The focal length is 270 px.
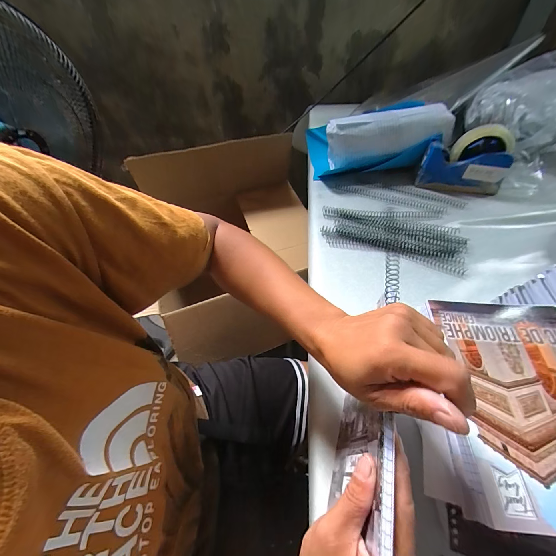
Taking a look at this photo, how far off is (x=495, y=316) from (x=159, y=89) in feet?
4.039

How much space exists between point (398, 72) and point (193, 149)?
694mm

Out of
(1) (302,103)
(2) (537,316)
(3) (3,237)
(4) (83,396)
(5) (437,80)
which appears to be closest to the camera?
(3) (3,237)

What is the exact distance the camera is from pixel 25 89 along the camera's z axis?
1.863ft

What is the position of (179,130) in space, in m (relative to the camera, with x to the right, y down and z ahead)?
(-0.406, -0.609, 1.108)

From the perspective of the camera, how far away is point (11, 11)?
0.473 metres

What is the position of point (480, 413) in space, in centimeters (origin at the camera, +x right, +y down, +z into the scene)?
(18.1, 12.1, 24.0)

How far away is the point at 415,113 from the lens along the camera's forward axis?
55.3 cm

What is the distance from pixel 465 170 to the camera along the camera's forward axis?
0.539 meters

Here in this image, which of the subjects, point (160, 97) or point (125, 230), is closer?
point (125, 230)

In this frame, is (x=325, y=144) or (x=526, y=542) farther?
(x=325, y=144)

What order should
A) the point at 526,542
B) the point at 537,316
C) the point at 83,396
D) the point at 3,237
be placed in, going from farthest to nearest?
the point at 537,316, the point at 526,542, the point at 83,396, the point at 3,237

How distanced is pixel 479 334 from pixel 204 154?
0.615 m

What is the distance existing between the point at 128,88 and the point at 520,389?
135.8 cm

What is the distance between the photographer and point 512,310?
30.2 cm

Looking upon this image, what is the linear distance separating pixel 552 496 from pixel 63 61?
3.206 ft

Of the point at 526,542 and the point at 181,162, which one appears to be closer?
the point at 526,542

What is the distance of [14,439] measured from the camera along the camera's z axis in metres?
0.136

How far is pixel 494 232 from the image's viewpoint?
48.7 centimetres

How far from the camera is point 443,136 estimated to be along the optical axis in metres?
0.549

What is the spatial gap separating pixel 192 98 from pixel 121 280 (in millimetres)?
1049

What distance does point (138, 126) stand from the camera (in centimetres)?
106.1

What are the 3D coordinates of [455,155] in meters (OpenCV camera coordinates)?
(0.355, -0.244, 0.536)
